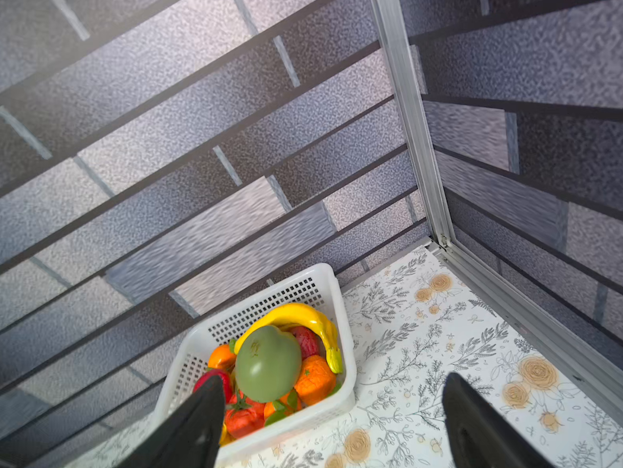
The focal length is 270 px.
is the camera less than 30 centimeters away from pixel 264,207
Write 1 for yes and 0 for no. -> 0
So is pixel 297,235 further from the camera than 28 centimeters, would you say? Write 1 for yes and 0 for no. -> 1
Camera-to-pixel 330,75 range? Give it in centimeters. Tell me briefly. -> Its depth is about 46.6 centimeters.
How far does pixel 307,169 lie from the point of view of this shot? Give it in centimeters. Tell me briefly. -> 52.7 centimeters from the camera.
